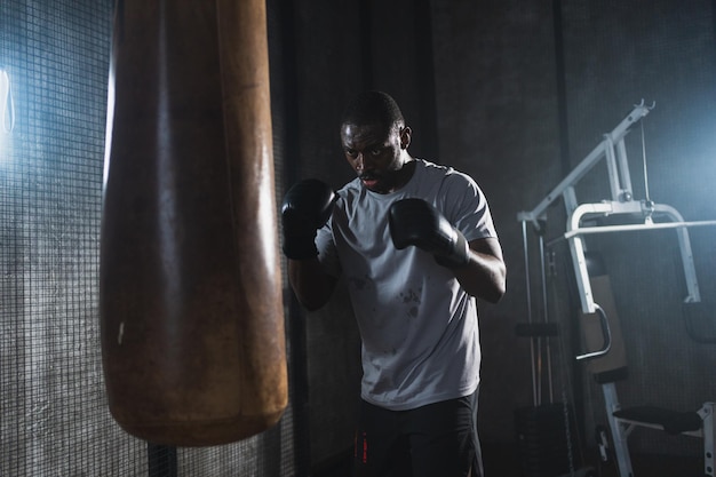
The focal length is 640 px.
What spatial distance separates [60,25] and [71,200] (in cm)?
65

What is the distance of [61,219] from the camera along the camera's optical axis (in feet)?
7.70

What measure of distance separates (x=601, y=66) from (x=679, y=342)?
1.93m

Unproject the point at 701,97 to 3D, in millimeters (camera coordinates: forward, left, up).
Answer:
(4164, -2249, 921)

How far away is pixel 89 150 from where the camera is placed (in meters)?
2.46

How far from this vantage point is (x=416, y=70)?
4816mm

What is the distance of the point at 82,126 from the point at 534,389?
2.97 metres

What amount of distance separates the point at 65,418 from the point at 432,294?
4.68ft

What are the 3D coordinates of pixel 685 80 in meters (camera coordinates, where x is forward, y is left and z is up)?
(4.20, -2.16, 1.04)

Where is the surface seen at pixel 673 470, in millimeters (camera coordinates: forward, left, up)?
(3805, -1884, -1388)

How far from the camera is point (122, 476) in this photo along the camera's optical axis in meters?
2.51

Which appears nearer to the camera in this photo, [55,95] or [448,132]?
[55,95]

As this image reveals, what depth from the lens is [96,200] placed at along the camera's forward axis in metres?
2.51

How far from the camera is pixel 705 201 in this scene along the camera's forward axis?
13.5 feet

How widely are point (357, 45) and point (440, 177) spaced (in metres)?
2.77

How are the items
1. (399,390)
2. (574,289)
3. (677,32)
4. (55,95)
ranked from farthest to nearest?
(677,32)
(574,289)
(55,95)
(399,390)

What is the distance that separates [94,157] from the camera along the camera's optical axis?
2.49 m

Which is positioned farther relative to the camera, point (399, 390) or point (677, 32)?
point (677, 32)

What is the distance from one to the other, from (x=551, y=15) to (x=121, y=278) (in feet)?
14.2

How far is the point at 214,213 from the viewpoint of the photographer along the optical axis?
89cm

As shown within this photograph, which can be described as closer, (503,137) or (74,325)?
(74,325)

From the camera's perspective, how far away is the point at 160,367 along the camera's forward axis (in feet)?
2.83

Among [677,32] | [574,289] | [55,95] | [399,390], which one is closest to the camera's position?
[399,390]
